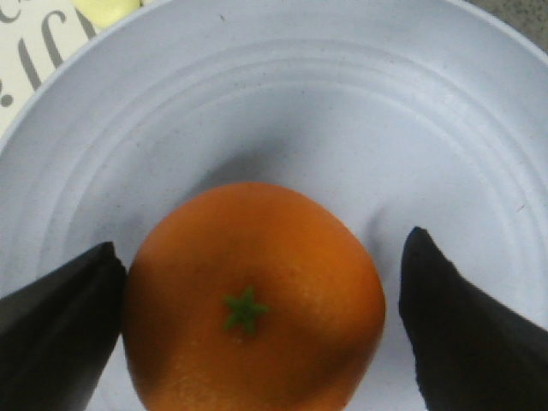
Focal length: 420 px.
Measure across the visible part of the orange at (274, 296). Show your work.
Actual size ≈ 6.6 cm
Edge pixels: (125, 296), (383, 296)
Size in pixels = 383 - 125 = 258 px
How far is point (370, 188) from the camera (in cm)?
16.3
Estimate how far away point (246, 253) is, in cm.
10.1
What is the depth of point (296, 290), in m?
0.099
